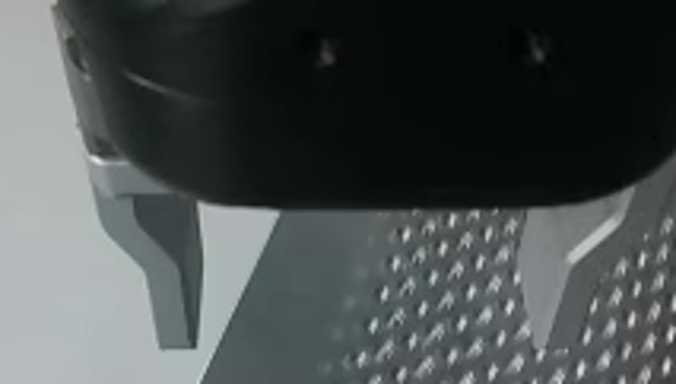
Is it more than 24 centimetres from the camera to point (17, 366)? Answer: Yes.
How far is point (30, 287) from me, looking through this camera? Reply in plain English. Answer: Approximately 43.7 centimetres.
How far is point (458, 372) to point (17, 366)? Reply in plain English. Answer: 20.0 centimetres
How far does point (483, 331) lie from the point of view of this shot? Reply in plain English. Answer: 46.6 centimetres or so.
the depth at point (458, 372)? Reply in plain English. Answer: Somewhere near 44.8 centimetres.
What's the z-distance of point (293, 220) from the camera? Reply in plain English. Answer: I'd say 48.7 centimetres.
